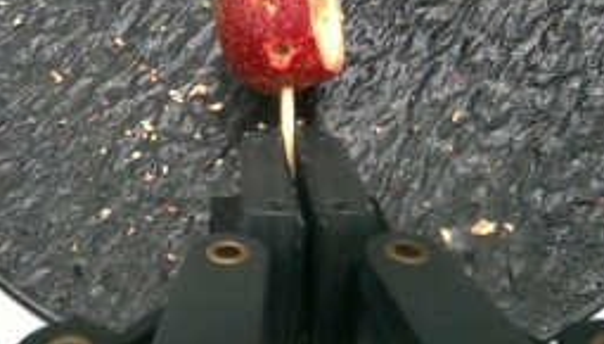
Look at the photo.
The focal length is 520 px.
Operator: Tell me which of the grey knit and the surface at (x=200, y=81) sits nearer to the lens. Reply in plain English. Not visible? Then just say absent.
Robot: absent
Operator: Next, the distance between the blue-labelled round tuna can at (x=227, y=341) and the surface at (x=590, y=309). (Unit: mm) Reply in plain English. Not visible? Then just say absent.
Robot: absent
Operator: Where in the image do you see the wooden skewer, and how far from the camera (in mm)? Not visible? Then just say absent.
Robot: (x=287, y=117), 97 millimetres
